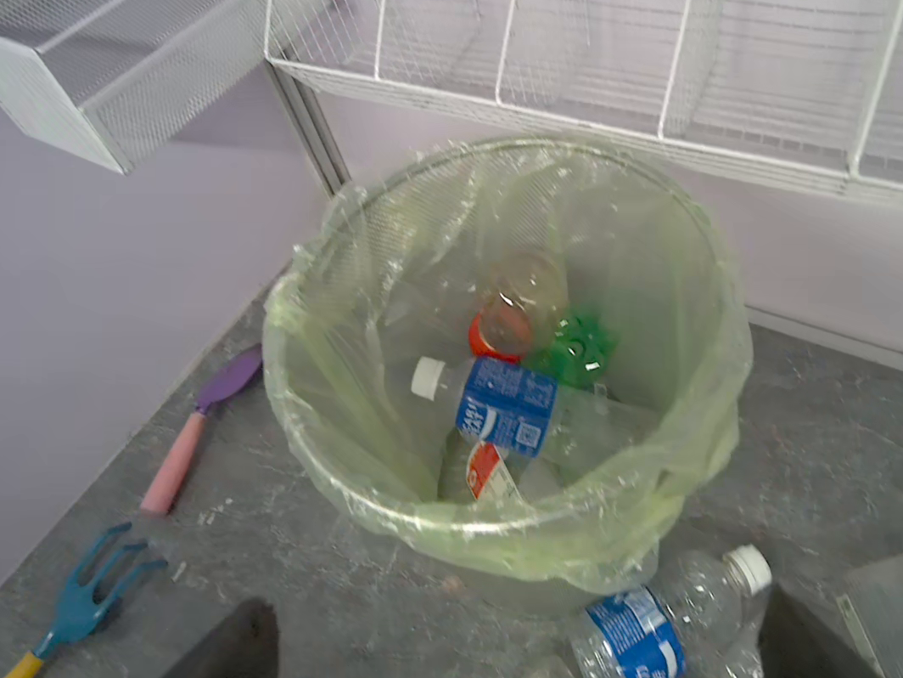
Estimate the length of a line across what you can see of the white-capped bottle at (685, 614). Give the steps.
Physical span ≈ 16.1 cm
Edge pixels: (581, 671), (769, 569)
Apparent span = √((769 - 581)² + (671 - 569)²) = 214 px
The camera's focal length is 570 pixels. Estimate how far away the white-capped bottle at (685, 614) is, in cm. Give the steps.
Depth = focal length · physical span / apparent span = 570 · 16.1 / 214 = 42.9 cm
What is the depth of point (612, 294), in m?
0.455
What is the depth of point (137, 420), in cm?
69.3
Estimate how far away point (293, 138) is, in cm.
80.2
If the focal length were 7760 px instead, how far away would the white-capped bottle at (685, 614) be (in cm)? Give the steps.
Depth = focal length · physical span / apparent span = 7760 · 16.1 / 214 = 583.8 cm
